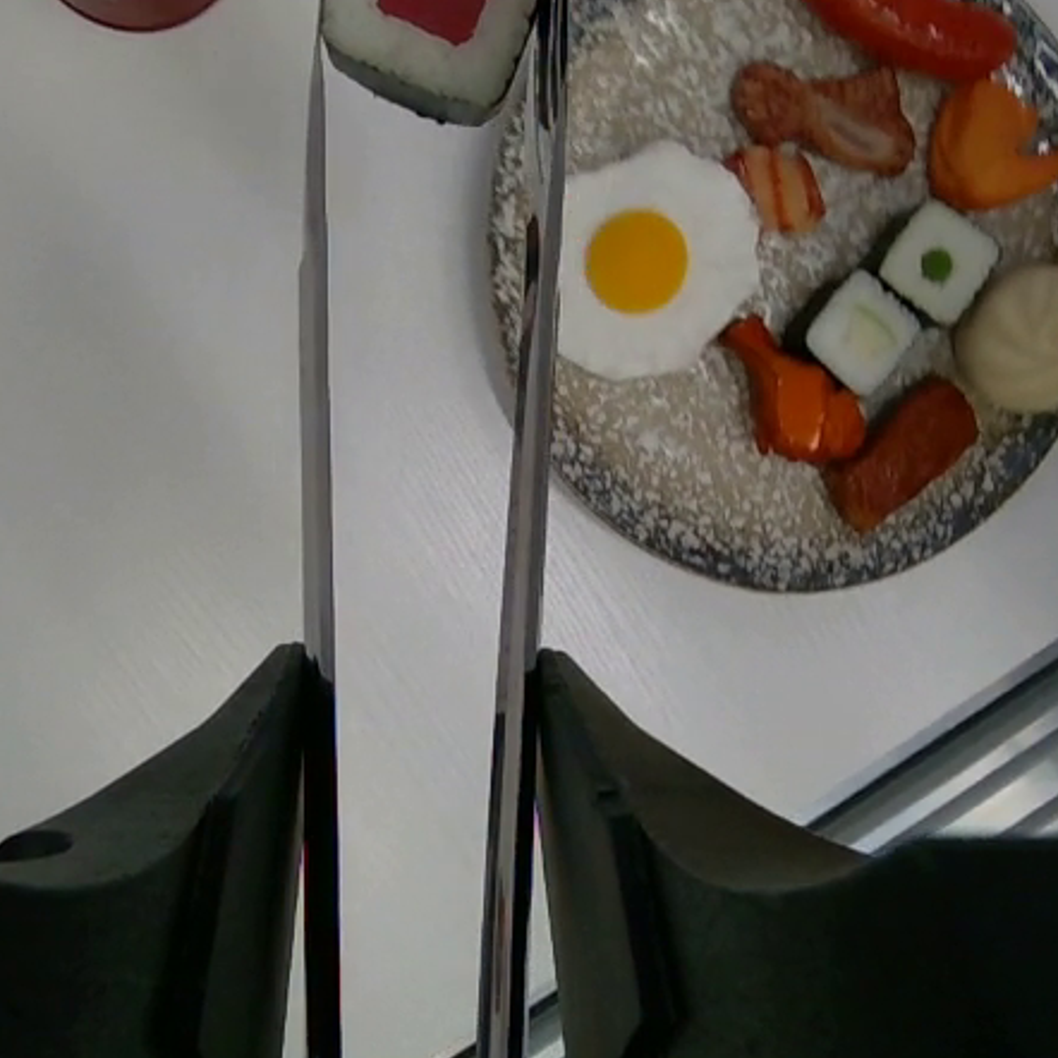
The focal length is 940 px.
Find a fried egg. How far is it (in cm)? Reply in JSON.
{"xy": [659, 233], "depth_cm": 36.0}
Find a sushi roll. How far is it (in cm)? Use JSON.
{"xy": [941, 257], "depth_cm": 37.4}
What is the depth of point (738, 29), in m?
0.376
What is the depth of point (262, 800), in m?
0.092
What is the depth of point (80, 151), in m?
0.359
